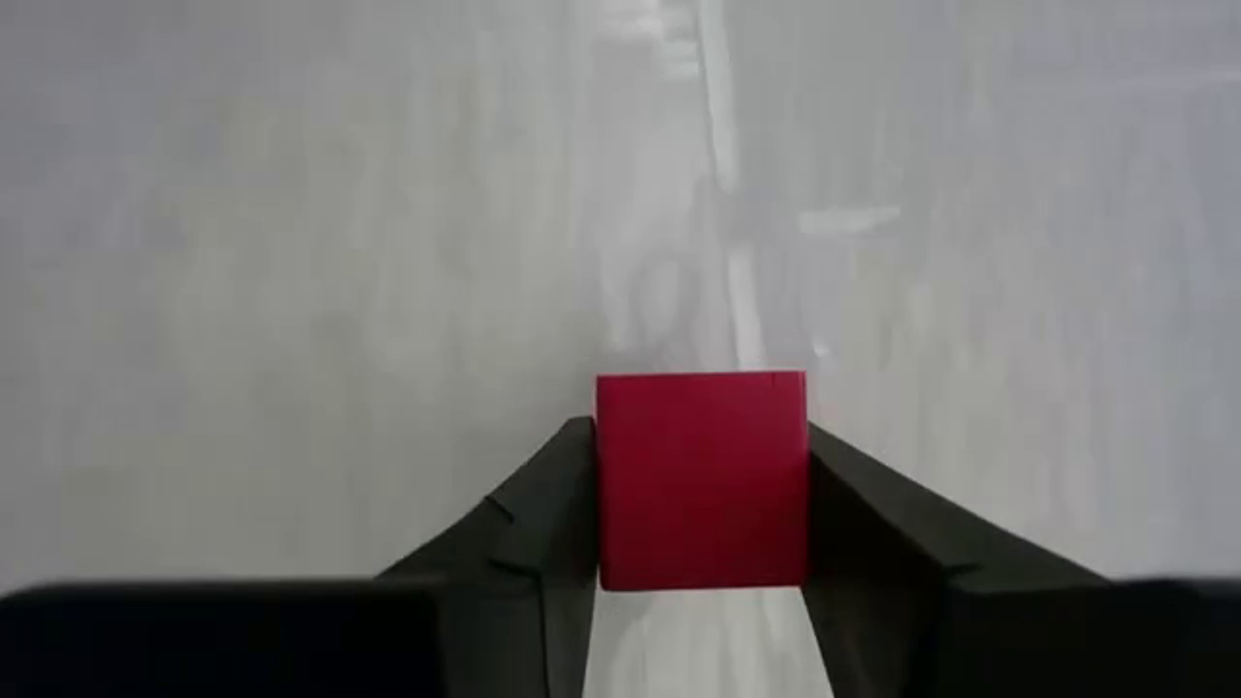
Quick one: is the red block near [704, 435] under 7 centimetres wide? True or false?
true

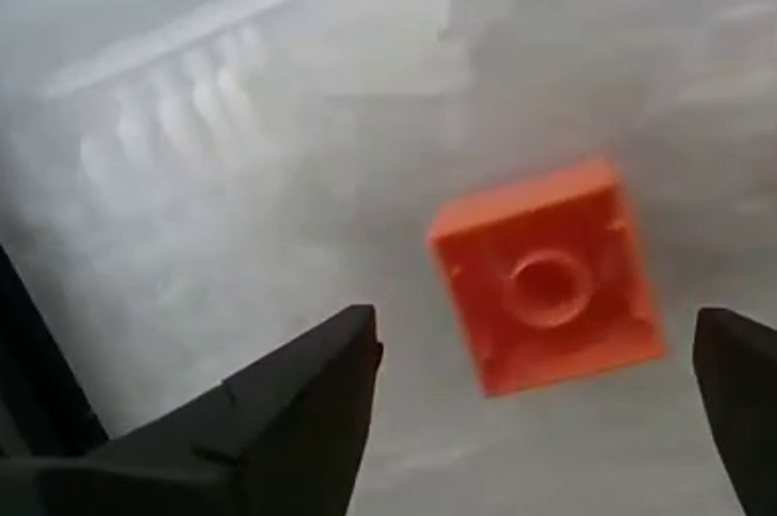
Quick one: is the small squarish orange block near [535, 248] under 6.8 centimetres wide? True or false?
true

